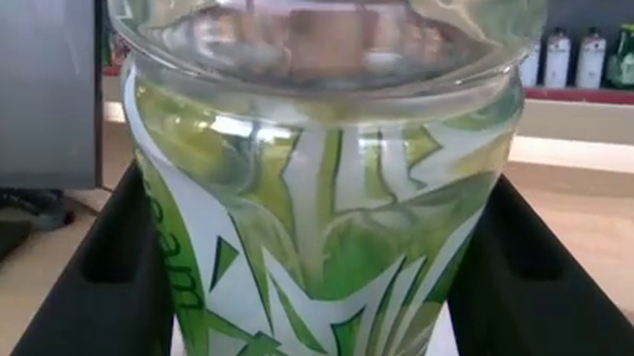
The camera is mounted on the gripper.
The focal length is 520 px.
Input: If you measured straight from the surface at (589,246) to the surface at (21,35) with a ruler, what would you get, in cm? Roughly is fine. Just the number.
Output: 53
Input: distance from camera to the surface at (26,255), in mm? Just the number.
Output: 528
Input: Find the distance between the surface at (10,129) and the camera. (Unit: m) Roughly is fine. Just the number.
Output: 0.44
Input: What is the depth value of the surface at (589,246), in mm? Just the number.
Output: 465
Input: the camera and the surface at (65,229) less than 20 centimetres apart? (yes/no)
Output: no
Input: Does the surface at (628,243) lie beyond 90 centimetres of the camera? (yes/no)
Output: no
